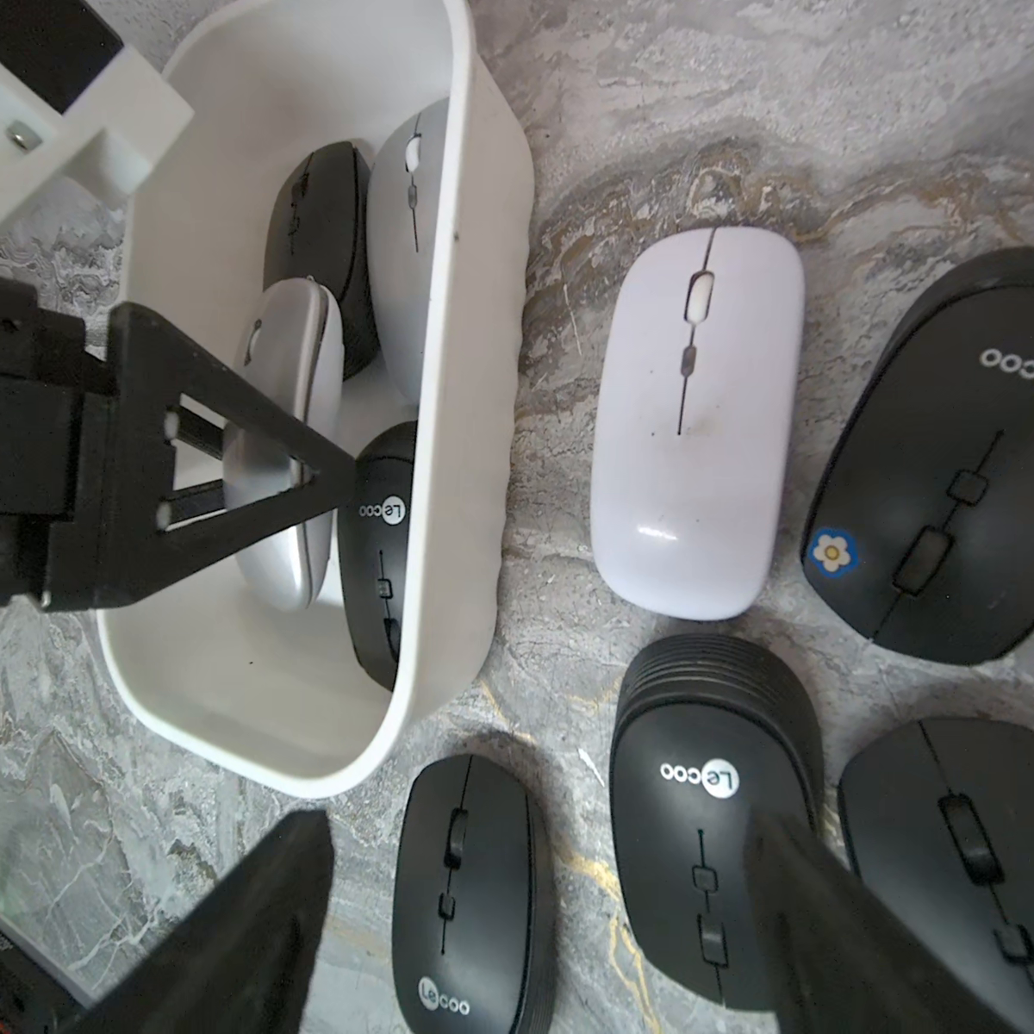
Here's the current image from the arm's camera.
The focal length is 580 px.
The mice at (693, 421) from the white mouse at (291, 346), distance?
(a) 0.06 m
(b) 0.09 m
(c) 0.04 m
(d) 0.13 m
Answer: d
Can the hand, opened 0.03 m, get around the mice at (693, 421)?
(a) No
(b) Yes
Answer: a
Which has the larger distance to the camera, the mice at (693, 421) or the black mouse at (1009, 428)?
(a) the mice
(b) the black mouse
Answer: a
